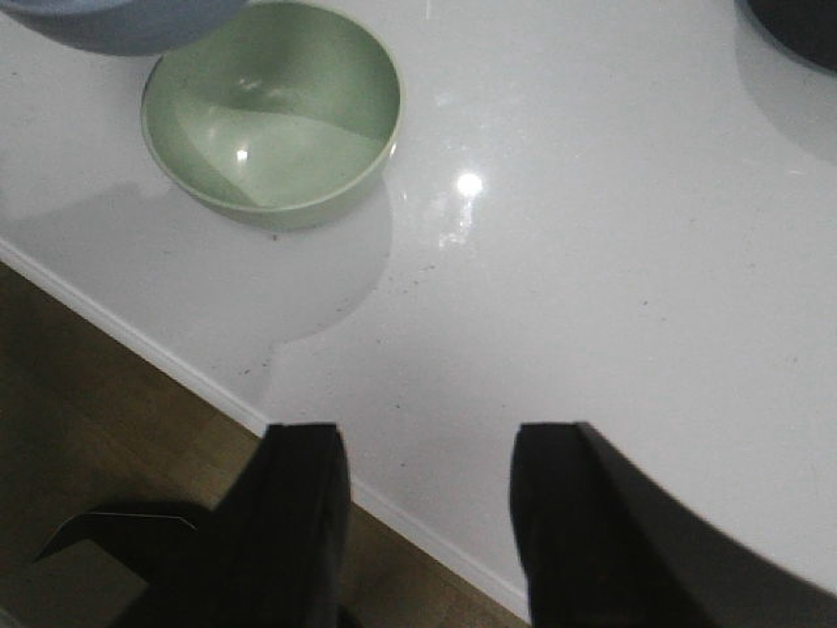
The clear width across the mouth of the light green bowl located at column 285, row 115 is 12.4 cm.
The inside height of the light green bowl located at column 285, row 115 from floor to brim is 4.9 cm.
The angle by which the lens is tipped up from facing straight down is 21 deg.
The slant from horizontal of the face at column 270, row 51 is 59 deg.
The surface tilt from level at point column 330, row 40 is 70 deg.
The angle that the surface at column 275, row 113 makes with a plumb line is 79 deg.
